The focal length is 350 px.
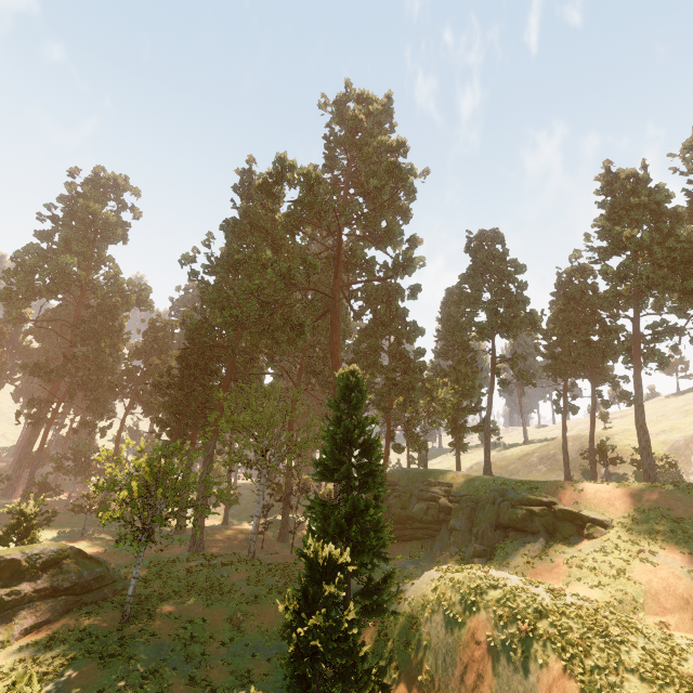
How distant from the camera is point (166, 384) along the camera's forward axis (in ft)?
130

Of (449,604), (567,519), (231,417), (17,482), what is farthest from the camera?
(17,482)

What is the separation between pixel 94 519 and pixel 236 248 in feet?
138

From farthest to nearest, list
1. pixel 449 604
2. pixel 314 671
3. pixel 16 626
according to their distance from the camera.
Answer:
pixel 16 626, pixel 449 604, pixel 314 671

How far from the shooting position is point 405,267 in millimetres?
35469

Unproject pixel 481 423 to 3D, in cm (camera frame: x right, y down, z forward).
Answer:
(2034, 1168, 5228)

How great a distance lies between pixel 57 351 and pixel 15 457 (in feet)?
66.3

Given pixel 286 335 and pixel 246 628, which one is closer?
pixel 246 628

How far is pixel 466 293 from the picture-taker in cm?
4253

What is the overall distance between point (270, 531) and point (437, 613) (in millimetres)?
29212

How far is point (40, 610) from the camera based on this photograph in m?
20.1

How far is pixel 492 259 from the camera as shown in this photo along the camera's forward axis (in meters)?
41.1

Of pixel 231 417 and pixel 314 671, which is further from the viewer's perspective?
pixel 231 417

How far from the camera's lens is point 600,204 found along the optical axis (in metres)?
35.7

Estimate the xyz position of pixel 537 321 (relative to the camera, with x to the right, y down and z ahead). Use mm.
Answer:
(21373, -2846, 38750)

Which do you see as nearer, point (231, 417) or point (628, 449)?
point (231, 417)

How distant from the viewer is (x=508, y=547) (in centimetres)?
2656

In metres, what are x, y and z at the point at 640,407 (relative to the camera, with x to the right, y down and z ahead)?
(24.90, 5.18, 29.34)

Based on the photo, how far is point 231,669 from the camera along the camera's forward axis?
18.3m

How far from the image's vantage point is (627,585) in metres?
19.5

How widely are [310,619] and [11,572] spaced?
68.0 ft

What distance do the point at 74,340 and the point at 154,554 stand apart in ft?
106

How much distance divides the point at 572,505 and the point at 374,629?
17.8m
